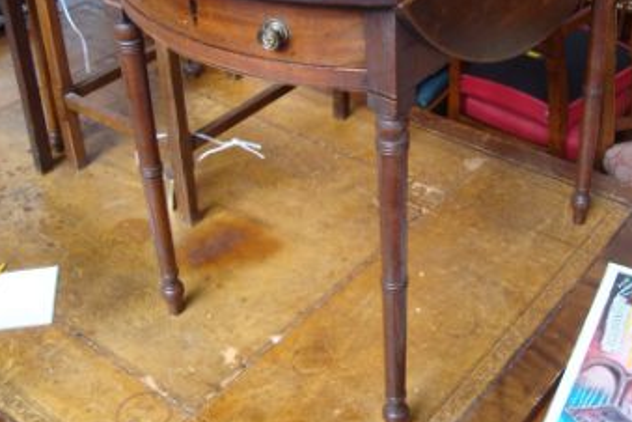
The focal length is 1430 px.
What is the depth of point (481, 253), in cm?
246.8
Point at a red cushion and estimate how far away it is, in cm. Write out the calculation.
Position in the image: (530, 109)
Edge pixels: (463, 105), (625, 112)
Apparent span = √((625 - 463)² + (112 - 105)²) = 162 px
Physical span ≈ 35.4 cm
Distance from the camera = focal length × physical span / apparent span = 1430 × 35.4 / 162 = 312.5 cm
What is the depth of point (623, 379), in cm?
212.1
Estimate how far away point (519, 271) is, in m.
2.42
